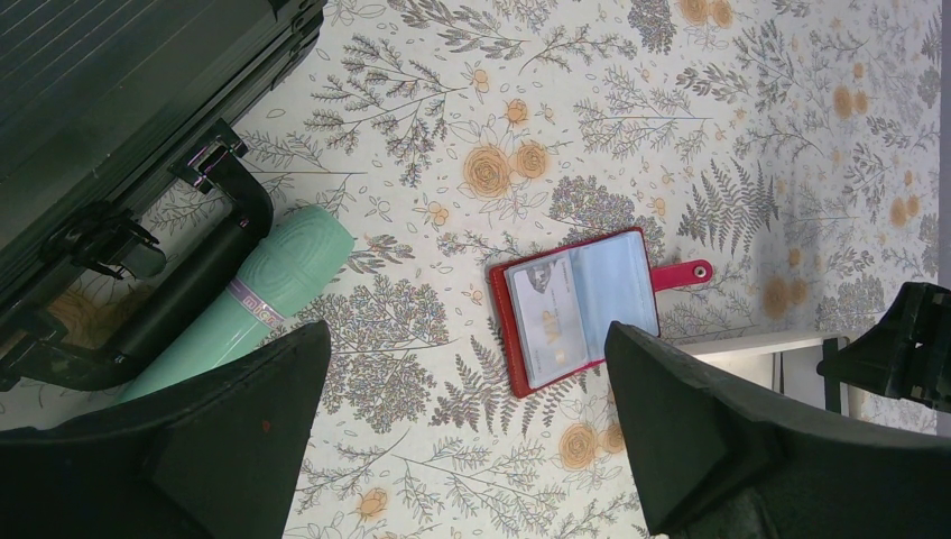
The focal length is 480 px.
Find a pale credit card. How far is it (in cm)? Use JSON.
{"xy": [543, 280], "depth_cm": 37.6}
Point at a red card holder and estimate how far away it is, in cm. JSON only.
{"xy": [684, 274], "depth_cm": 43.4}
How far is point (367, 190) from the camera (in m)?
0.33
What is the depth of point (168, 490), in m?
0.07
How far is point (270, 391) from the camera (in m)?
0.11
